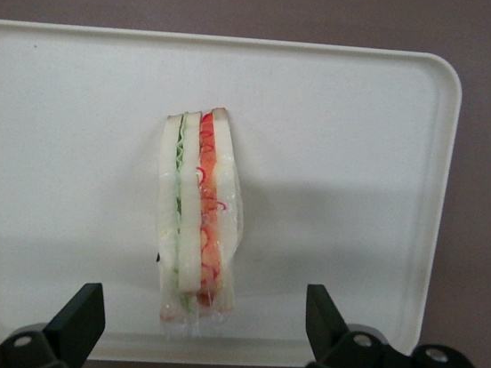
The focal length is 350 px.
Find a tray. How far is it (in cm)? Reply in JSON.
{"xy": [342, 133], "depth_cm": 26.7}
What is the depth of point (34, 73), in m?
0.25
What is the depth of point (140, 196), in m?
0.27
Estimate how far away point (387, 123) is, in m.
0.27
